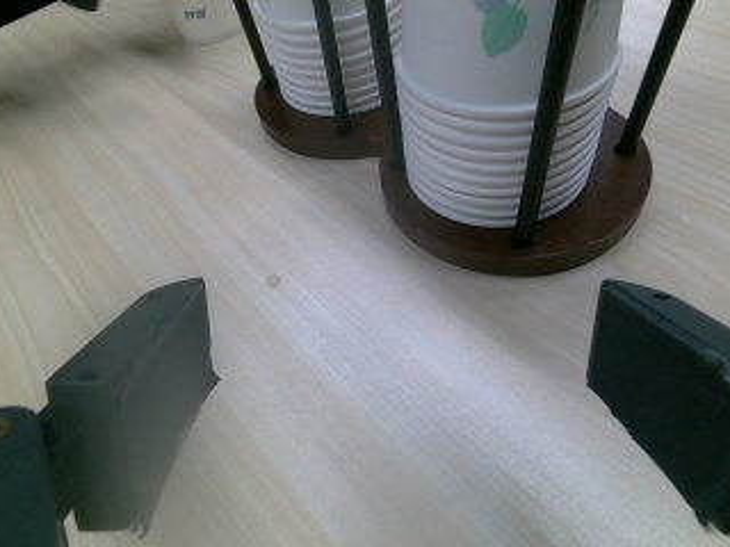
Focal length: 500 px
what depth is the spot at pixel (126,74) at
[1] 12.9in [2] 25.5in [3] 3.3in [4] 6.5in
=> 1
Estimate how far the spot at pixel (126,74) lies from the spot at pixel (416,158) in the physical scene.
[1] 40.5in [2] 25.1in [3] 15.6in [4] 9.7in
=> 4
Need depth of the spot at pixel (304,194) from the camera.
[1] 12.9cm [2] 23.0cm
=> 2
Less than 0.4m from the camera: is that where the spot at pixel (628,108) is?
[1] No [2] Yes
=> 2
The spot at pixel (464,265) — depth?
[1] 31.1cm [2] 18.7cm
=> 2
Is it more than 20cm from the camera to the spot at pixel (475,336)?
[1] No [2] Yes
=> 1
